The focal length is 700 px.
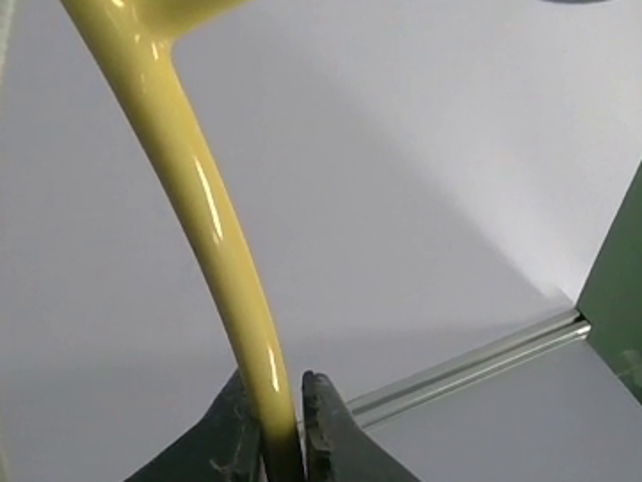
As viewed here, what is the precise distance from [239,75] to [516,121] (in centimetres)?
26.0

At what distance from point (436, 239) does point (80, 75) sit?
37.1 centimetres

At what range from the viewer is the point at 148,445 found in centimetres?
64.9

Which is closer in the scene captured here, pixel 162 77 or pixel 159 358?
pixel 162 77

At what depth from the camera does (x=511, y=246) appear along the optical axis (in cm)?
70.8

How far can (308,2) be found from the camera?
0.389m

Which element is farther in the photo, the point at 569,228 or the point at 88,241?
the point at 569,228

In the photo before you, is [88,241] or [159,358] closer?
[88,241]

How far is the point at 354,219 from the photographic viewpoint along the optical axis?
55.7cm

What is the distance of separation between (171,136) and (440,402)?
31.34 inches

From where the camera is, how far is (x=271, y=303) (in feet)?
1.916

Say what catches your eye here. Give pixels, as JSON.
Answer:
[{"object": "wire", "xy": [192, 169]}]

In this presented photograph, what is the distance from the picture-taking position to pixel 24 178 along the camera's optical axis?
37.6 cm

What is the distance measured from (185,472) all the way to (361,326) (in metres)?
0.601

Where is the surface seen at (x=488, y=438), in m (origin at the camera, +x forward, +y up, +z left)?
(0.810, -0.234, -0.198)

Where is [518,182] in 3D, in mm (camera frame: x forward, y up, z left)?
(630, 51, -175)

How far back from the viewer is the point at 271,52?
1.314 ft

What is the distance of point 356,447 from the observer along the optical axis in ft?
0.325
